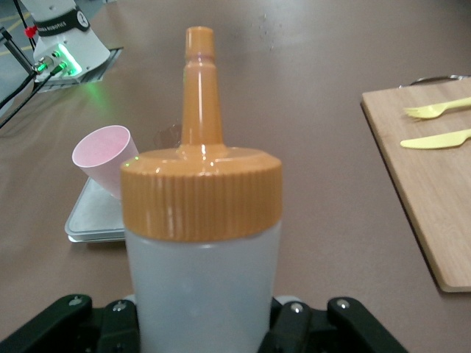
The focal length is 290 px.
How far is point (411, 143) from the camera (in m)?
0.391
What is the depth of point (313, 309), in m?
0.111
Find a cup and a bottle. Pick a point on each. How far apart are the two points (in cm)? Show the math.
Cup: pixel (98, 154), depth ~ 38.9 cm
Bottle: pixel (202, 200), depth ~ 7.3 cm
Difference across the image ~ 18.5 cm
Depth difference = 38.9 - 7.3 = 31.6 cm
Straight-line distance = sqrt(difference across the image**2 + depth difference**2) = sqrt(18.5**2 + 31.6**2) = 36.6 cm
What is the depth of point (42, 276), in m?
0.395
